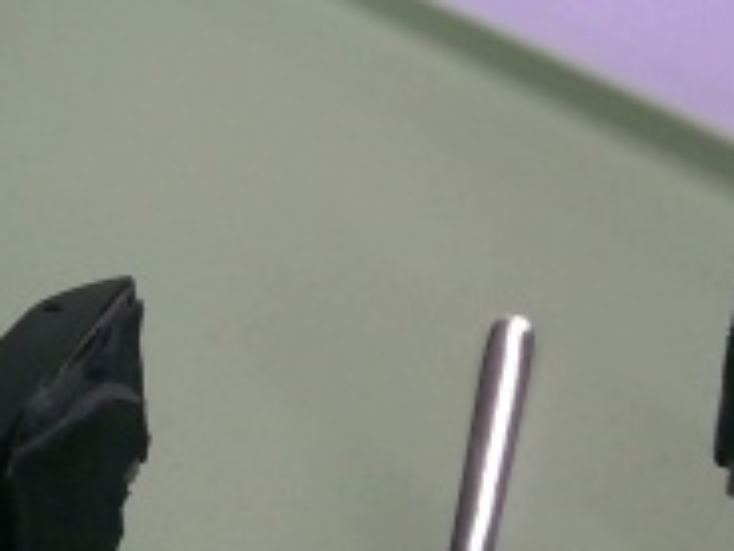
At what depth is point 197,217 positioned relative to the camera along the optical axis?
0.757 feet

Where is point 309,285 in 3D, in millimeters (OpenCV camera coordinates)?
(-14, 3, 214)

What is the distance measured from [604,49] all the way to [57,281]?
16.0 centimetres

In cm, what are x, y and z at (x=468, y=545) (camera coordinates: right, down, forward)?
(2.1, 5.5, 17.7)

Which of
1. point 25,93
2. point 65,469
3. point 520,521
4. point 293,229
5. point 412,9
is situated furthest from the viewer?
point 25,93

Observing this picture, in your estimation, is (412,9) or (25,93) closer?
(412,9)

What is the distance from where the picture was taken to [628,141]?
0.215 m

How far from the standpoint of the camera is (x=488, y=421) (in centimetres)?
18.9

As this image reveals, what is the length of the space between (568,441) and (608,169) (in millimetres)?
70

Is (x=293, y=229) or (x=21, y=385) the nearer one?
(x=21, y=385)

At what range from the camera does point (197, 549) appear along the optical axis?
18.7cm

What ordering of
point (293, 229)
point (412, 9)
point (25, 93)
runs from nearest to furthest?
point (293, 229) → point (412, 9) → point (25, 93)

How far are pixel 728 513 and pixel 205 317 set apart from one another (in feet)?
0.411

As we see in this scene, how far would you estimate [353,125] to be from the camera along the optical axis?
0.236 metres

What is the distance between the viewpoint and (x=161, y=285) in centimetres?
22.3

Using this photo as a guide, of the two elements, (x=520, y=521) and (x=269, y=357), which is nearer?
(x=520, y=521)

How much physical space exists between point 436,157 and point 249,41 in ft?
0.242

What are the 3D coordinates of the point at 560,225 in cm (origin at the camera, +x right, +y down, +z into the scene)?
(4.6, -1.2, 20.9)

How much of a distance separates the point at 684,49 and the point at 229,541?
0.171m

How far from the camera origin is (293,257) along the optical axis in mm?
219

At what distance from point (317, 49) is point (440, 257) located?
0.080 metres

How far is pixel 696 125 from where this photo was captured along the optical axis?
0.204 metres

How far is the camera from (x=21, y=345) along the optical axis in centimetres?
8.2
